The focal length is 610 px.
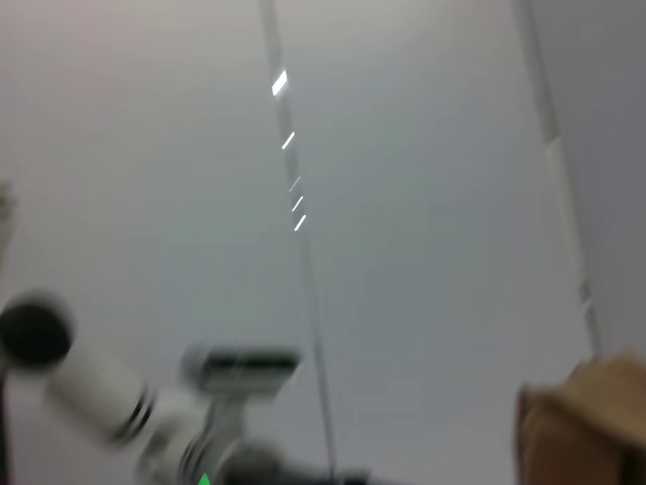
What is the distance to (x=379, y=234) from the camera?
2.980 feet

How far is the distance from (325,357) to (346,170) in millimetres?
278

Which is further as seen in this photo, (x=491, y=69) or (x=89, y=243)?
(x=491, y=69)

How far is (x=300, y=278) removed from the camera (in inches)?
34.54

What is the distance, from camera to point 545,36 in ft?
3.018

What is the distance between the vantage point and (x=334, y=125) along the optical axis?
927 millimetres

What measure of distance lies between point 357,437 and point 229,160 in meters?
0.434

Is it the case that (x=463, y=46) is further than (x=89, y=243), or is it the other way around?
(x=463, y=46)

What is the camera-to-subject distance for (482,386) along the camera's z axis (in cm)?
89.5

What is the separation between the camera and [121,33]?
891 mm

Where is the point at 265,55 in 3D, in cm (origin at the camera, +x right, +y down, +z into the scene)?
(-9.7, -28.5, 92.7)

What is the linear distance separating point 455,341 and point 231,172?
410 millimetres

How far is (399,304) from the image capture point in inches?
35.24

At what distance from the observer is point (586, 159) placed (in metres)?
0.877

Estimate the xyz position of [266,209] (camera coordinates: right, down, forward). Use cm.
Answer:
(-9.2, -5.0, 88.7)

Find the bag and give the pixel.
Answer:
(590, 425)

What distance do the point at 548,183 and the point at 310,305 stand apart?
0.416 m
